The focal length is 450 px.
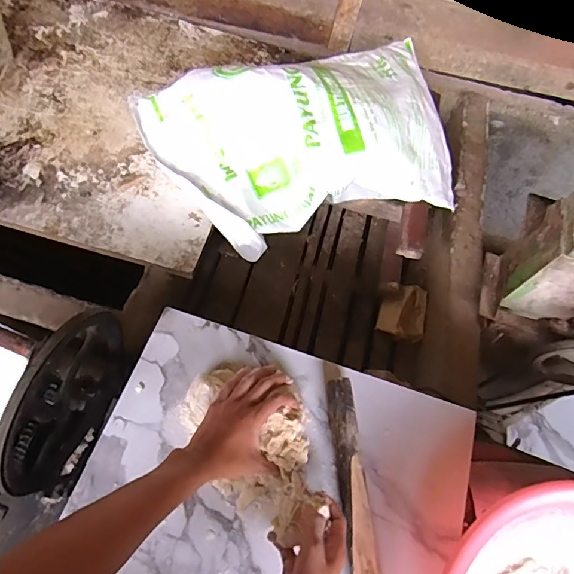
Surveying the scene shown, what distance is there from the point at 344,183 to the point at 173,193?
389 mm

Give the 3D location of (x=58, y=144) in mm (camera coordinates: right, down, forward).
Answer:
(-536, -334, 1064)

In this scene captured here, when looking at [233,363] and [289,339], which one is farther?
[289,339]

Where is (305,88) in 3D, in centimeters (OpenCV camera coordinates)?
(3.8, -41.8, 95.2)

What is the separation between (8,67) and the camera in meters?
1.15

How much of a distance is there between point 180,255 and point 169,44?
2.209 ft

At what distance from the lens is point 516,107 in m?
1.35

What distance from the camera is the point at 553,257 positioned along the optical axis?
791 mm

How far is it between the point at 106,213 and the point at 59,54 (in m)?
0.53

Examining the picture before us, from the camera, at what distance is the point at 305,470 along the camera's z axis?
0.61 metres

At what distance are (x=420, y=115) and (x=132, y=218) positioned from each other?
682 millimetres

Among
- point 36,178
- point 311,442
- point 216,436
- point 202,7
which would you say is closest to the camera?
point 216,436

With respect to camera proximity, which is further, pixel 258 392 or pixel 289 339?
pixel 289 339

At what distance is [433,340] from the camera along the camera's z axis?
1.02 meters

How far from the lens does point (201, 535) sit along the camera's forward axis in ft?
1.85

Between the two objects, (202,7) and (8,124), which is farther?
(202,7)

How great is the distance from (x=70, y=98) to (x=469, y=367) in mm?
1131

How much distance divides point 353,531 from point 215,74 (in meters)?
0.89

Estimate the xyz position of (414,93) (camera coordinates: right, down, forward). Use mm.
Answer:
(288, -439, 1027)

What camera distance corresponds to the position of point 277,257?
1.19 meters

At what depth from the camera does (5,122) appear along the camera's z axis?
106.8 cm

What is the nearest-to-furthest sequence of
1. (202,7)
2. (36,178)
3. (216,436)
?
(216,436)
(36,178)
(202,7)

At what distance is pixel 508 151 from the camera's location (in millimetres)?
1485
